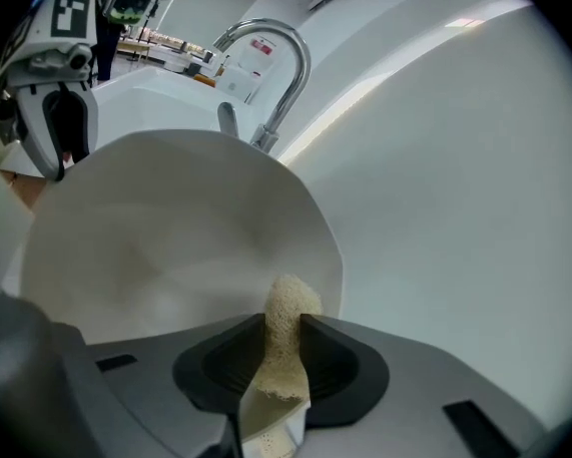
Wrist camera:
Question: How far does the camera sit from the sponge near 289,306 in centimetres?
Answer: 11.3 centimeters

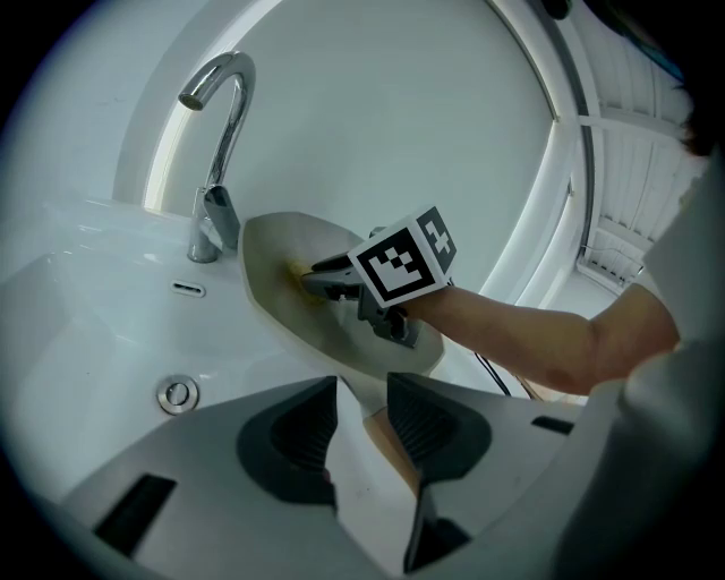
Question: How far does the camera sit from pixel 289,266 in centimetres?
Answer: 25.0 centimeters

